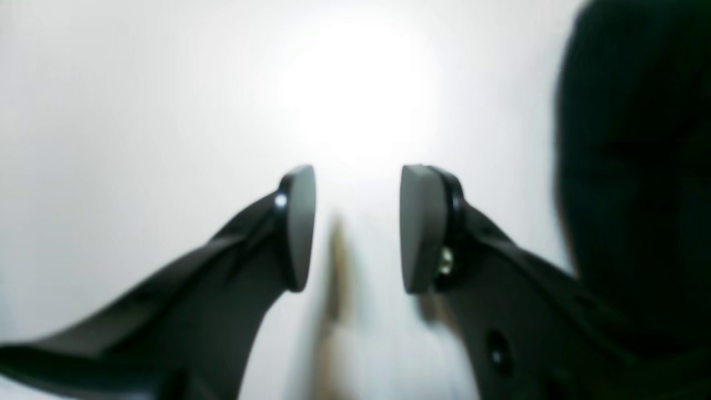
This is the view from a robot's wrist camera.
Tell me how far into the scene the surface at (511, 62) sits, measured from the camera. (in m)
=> The surface at (511, 62) sits about 0.160 m away.
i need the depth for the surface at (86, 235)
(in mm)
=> Approximately 184 mm.
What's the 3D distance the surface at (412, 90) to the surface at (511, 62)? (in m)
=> Somewhere around 0.053 m.
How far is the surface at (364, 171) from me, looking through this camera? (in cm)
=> Roughly 16.7 cm from the viewpoint.
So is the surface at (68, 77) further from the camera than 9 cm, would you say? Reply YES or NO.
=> YES
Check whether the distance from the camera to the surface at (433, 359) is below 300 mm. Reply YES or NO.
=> YES
